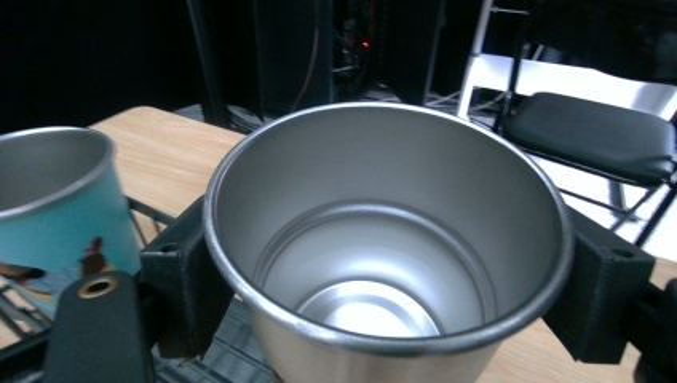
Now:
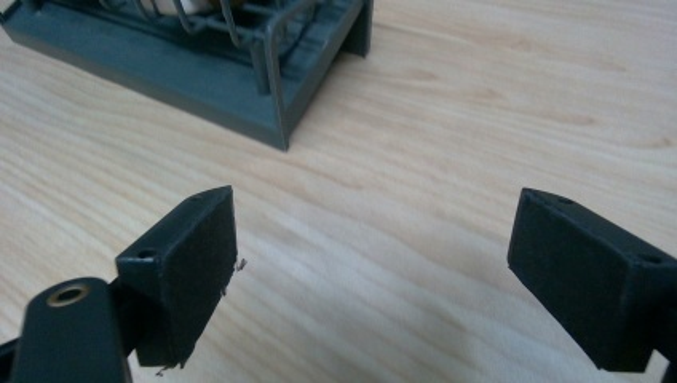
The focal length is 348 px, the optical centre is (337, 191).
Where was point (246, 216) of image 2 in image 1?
out of view
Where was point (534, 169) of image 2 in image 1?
out of view
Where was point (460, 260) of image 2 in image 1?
out of view
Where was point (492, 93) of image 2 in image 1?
out of view
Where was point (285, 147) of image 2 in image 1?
out of view
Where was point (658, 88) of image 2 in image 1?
out of view
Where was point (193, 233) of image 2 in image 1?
on the gripper
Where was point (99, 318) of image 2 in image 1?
on the gripper
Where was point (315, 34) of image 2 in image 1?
out of view
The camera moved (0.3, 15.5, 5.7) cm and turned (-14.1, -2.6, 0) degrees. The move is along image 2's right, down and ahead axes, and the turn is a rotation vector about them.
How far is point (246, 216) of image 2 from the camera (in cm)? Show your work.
Match in image 1: out of view, so can't triangulate
Depth by eye ≈ 14.6 cm
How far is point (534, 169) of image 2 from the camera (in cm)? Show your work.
Match in image 1: out of view, so can't triangulate
Depth by eye ≈ 15.7 cm
